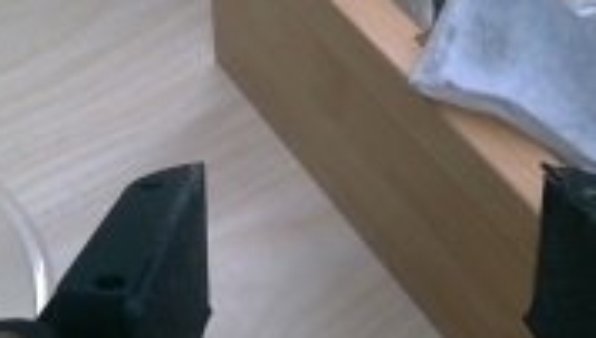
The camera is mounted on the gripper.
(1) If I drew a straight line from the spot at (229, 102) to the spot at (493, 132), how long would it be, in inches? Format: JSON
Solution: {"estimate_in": 5}
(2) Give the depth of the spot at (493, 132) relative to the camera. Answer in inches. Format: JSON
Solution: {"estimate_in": 6}
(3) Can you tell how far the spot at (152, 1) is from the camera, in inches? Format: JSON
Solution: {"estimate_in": 11}
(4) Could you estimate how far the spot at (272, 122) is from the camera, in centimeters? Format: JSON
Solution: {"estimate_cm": 24}
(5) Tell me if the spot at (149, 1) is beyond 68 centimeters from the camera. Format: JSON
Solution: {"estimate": false}
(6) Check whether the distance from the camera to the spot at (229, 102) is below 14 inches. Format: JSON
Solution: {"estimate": true}
